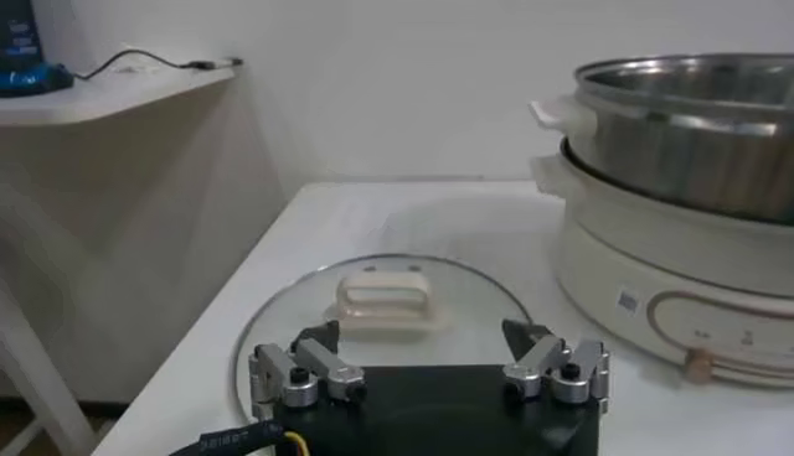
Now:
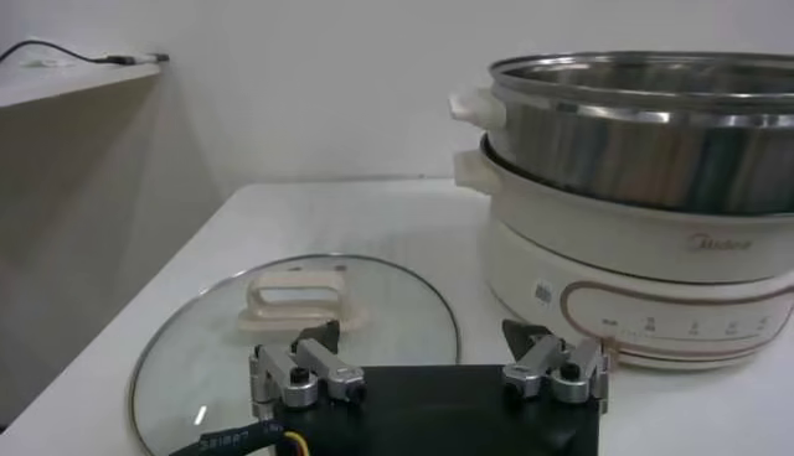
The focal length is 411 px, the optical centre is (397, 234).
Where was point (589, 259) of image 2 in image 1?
[681, 269]
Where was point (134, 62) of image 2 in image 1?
[213, 67]
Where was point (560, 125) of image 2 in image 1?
[653, 135]
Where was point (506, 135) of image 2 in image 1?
[596, 144]
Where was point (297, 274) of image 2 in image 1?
[381, 275]
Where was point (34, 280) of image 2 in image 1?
[115, 269]
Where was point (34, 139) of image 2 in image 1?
[120, 140]
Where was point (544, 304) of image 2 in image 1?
[628, 312]
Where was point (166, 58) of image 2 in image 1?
[241, 62]
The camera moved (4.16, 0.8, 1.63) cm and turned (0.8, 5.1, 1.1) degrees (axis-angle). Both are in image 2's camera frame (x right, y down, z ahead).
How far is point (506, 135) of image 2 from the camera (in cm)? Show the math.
Same point in image 1: (596, 144)
Lens distortion: small
Corrected for the turn = (596, 144) rotated by (-0.8, -5.1, -1.1) degrees = (550, 150)
Disparity in x = 550 - 506 = 44 px
Pixels from centre = 550 - 397 = 153 px
Depth = (focal length · move right - pixels from centre · move ahead) / disparity = (411 · 4.16 - 153 · 1.63) / 44 = (1709.76 - 249.39) / 44 = 1460.37 / 44 = 33.2 cm
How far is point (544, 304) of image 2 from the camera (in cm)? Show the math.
Same point in image 1: (628, 312)
Lens distortion: small
Corrected for the turn = (628, 312) rotated by (-0.8, -5.1, -1.1) degrees = (584, 310)
Disparity in x = 584 - 544 = 40 px
Pixels from centre = 584 - 397 = 187 px
Depth = (focal length · move right - pixels from centre · move ahead) / disparity = (411 · 4.16 - 187 · 1.63) / 40 = (1709.76 - 304.81) / 40 = 1404.95 / 40 = 35.1 cm
